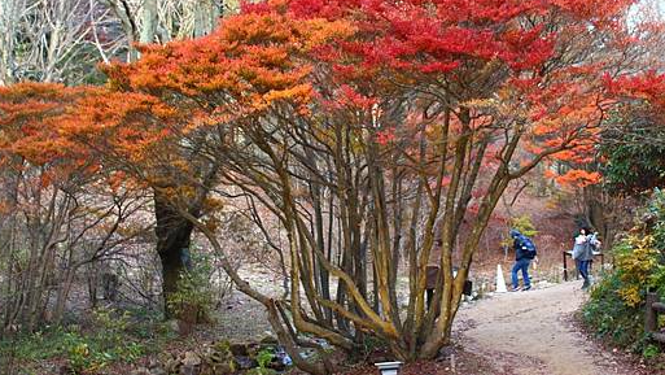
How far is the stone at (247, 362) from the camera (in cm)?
1033.6
